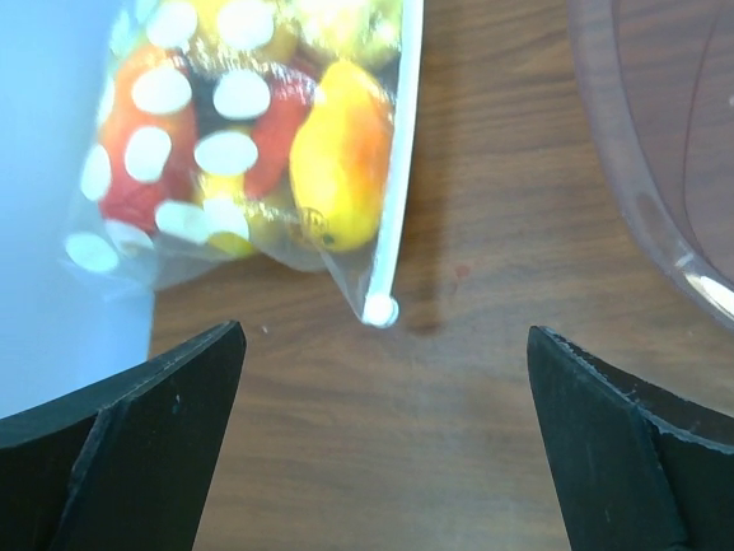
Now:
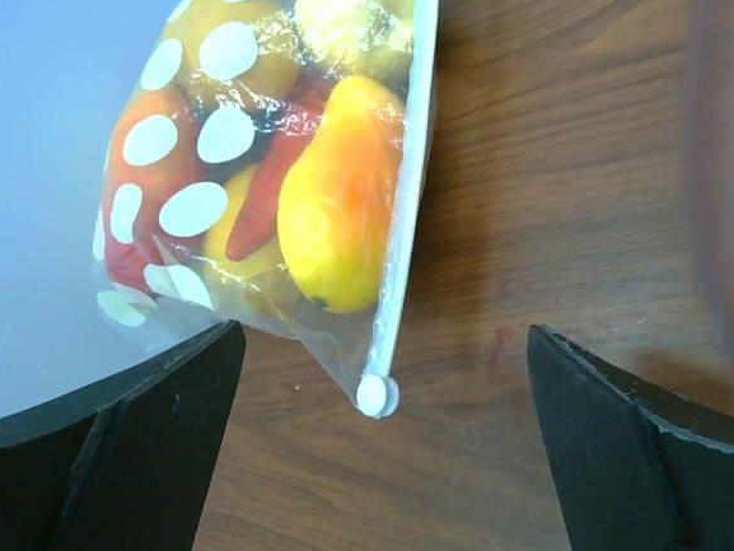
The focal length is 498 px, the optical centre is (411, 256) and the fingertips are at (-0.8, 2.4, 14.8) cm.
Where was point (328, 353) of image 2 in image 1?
[342, 278]
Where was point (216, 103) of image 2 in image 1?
[226, 67]
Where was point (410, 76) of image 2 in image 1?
[399, 67]
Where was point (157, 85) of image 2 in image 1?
[168, 42]
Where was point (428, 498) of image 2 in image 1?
[400, 400]
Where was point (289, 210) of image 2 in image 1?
[306, 163]
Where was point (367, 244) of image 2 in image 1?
[374, 194]
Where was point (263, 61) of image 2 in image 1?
[278, 37]
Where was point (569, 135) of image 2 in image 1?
[509, 128]
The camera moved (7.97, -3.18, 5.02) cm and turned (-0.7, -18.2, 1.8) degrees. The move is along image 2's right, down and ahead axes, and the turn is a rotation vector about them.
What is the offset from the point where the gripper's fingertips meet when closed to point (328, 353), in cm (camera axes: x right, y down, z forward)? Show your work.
In image 1: (342, 278)
Lens distortion: small
Without the rotation = (342, 278) rotated by (0.7, 18.2, -1.8) degrees = (502, 272)
Shift in x = 502 - 328 = 174 px
Pixels from centre = 502 - 411 = 91 px
Depth = (focal length * move right - pixels from centre * move ahead) / shift = (498 * 7.97 - 91 * 5.02) / 174 = (3969.06 - 456.82) / 174 = 3512.24 / 174 = 20.2 cm
Right of the camera = (x - centre x) * depth / focal length = (328 - 411) * 20.2 / 498 = -3.4 cm
Down from the camera = (y - centre y) * depth / focal length = (353 - 256) * 20.2 / 498 = 3.9 cm
Offset = (right, down, depth) - fingertips = (-3.4, 3.9, 20.2) - (-0.8, 2.4, 14.8) = (-2.6, 1.5, 5.4) cm
Between the fingers? no
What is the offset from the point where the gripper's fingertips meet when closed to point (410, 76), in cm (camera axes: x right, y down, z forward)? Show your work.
In image 1: (399, 67)
Lens distortion: small
Without the rotation = (399, 67) rotated by (0.7, 18.2, -1.8) degrees = (555, 50)
Shift in x = 555 - 410 = 145 px
Pixels from centre = 555 - 411 = 144 px
Depth = (focal length * move right - pixels from centre * move ahead) / shift = (498 * 7.97 - 144 * 5.02) / 145 = (3969.06 - 722.88) / 145 = 3246.18 / 145 = 22.4 cm
Right of the camera = (x - centre x) * depth / focal length = (410 - 411) * 22.4 / 498 = 0.0 cm
Down from the camera = (y - centre y) * depth / focal length = (76 - 256) * 22.4 / 498 = -8.1 cm
Offset = (right, down, depth) - fingertips = (0.0, -8.1, 22.4) - (-0.8, 2.4, 14.8) = (0.8, -10.5, 7.6) cm
Between the fingers? no
